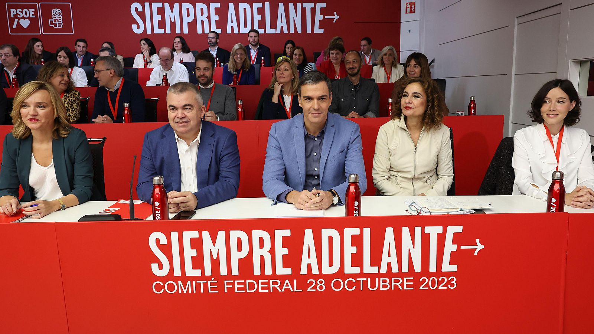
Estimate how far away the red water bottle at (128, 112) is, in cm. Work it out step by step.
Opposite edges: (126, 102), (127, 122)
Real size ≈ 18.2 cm
Apparent size = √((127 - 126)² + (122 - 102)²) = 20 px
Focal length ≈ 420 px
Depth = focal length × real size / apparent size = 420 × 18.2 / 20 = 382.2 cm
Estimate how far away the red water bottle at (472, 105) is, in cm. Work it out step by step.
Opposite edges: (472, 96), (471, 115)
Real size ≈ 18.5 cm
Apparent size = √((472 - 471)² + (115 - 96)²) = 19 px
Depth = focal length × real size / apparent size = 420 × 18.5 / 19 = 408.9 cm
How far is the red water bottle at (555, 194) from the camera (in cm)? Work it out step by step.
Opposite edges: (557, 170), (555, 212)
Real size ≈ 16.0 cm
Apparent size = √((557 - 555)² + (212 - 170)²) = 42 px
Depth = focal length × real size / apparent size = 420 × 16.0 / 42 = 160.0 cm
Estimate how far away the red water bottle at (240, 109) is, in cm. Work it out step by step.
Opposite edges: (240, 99), (241, 120)
Real size ≈ 21.6 cm
Apparent size = √((241 - 240)² + (120 - 99)²) = 21 px
Depth = focal length × real size / apparent size = 420 × 21.6 / 21 = 432.0 cm
